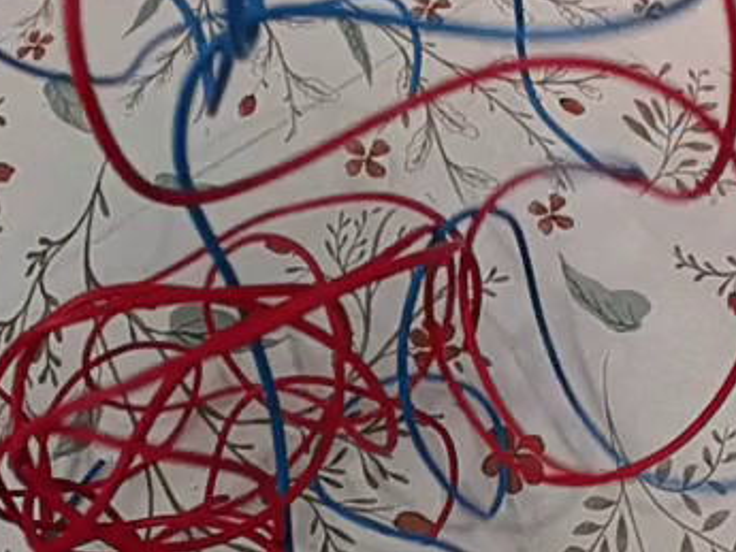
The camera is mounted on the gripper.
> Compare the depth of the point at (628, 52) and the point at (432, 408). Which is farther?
It's the point at (628, 52).
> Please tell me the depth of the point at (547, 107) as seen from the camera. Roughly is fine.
The depth is 211 mm.
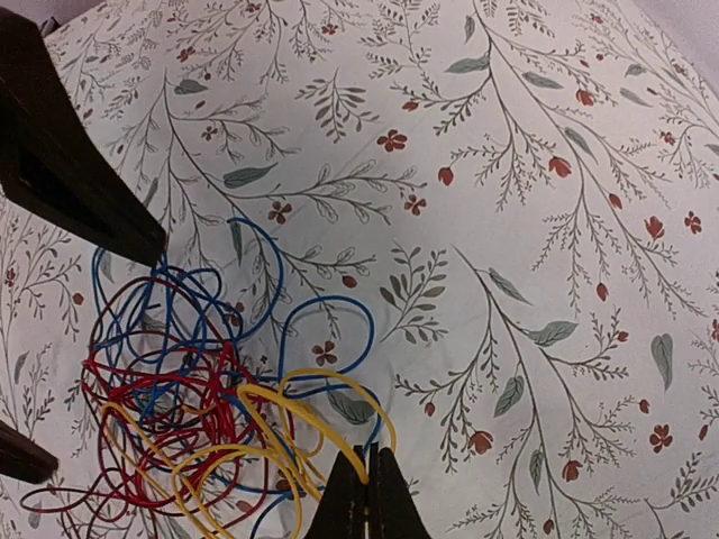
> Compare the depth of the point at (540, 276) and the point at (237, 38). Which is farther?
It's the point at (237, 38).
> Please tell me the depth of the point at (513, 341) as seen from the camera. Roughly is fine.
The depth is 179 mm.
